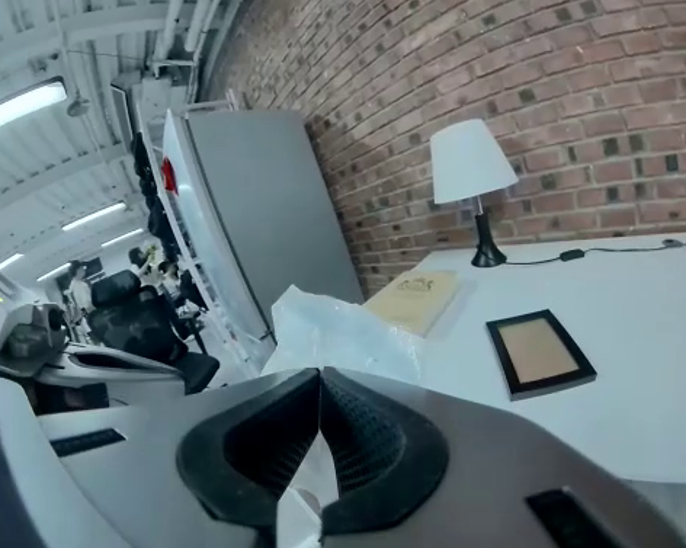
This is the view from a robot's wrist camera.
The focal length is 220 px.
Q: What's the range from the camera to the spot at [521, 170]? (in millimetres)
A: 486 mm.
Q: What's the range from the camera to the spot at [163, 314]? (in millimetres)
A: 1243 mm.
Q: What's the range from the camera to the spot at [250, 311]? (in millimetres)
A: 713 mm.
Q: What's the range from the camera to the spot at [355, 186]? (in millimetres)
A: 904 mm.
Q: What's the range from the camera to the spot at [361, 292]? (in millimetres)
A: 1080 mm.
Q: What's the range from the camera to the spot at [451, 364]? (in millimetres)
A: 309 mm.
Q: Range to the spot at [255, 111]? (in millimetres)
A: 685 mm.
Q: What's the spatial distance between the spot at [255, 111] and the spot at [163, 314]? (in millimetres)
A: 1405 mm.
